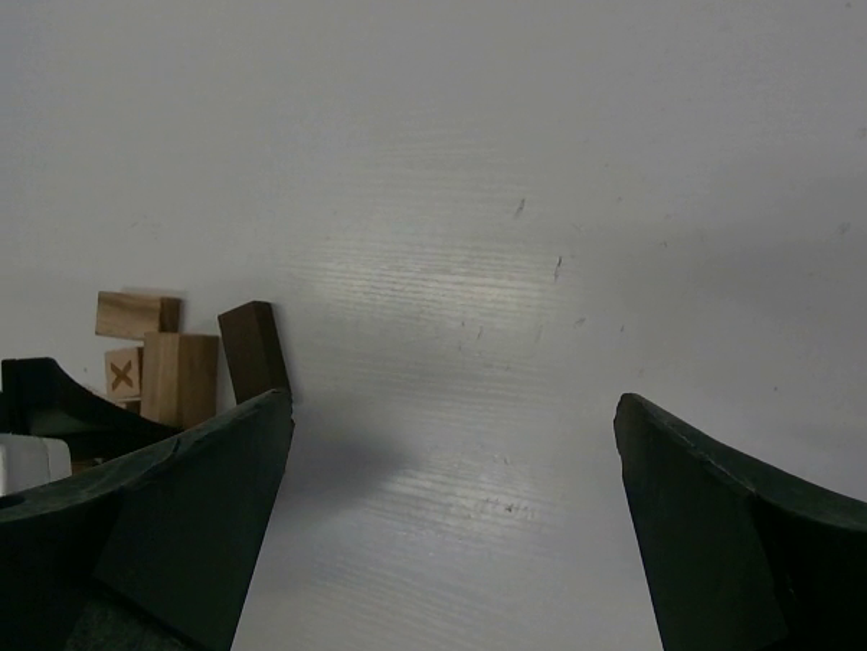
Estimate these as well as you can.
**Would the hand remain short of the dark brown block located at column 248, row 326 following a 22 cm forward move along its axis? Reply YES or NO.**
NO

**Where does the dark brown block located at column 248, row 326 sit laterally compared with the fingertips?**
About 12.6 cm left.

